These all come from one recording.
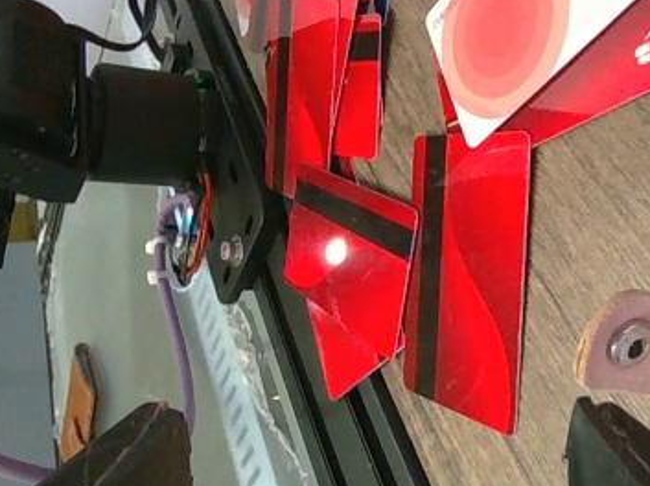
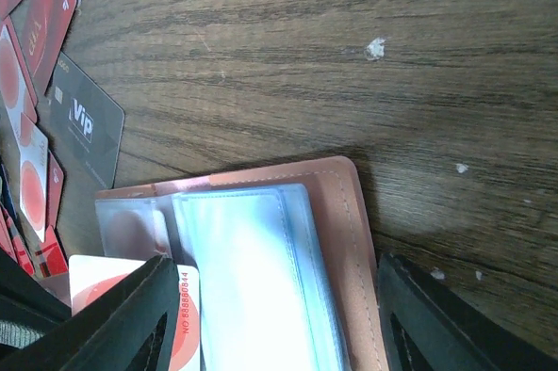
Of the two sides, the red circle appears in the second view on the left.
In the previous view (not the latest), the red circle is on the right.
